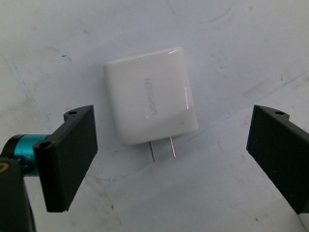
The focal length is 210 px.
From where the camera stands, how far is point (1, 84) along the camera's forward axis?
140 mm

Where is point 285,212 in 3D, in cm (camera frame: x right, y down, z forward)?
(9.4, 6.9, 15.0)

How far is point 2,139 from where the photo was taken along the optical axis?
14.3 centimetres

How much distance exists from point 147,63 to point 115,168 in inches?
3.01

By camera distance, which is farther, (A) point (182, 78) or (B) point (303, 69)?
(B) point (303, 69)

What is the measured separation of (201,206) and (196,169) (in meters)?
0.027

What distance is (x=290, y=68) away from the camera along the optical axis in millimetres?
143

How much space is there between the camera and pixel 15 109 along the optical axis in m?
0.142

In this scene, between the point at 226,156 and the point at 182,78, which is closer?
the point at 182,78

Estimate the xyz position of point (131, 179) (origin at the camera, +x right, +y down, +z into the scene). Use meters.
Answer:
(-0.016, 0.044, 0.147)

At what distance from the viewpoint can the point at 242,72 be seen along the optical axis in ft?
0.467

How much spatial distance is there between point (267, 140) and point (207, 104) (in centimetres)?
5.7

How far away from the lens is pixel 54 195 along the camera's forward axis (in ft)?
0.234

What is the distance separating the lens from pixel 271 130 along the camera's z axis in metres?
0.089

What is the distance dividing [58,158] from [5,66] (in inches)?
4.26

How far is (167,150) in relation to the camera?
146 mm

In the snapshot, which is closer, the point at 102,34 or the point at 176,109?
the point at 176,109
